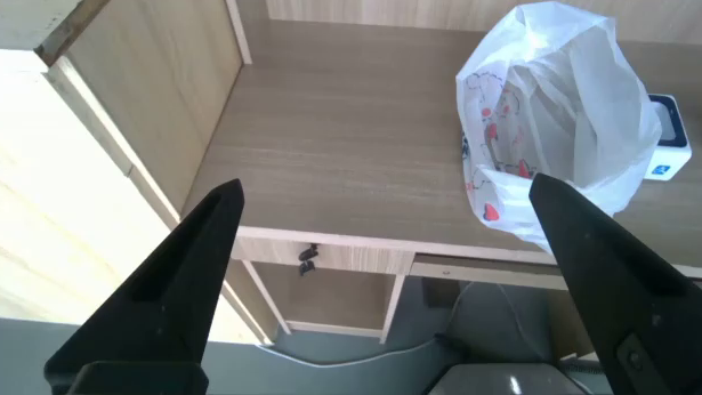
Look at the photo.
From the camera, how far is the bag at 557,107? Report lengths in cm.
57.3 cm
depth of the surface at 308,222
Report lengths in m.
0.481 m
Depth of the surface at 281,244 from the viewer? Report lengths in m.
0.527 m
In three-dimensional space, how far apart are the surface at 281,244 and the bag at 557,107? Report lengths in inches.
18.1 in
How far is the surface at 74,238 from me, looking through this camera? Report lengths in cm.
52.0 cm
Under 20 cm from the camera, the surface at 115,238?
nope
